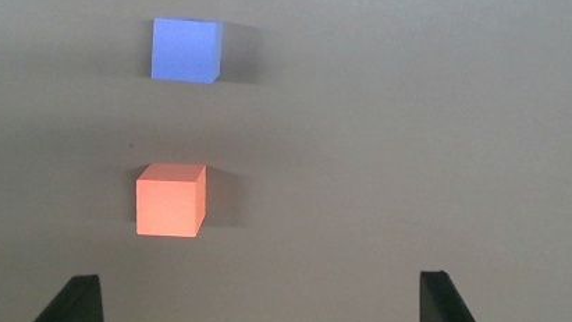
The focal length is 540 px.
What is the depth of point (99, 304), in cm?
15.6
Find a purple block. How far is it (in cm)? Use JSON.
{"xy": [187, 48], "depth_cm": 52.9}
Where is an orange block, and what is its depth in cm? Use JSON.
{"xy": [173, 200], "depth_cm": 55.9}
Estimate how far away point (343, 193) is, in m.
0.616
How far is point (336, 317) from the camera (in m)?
0.644
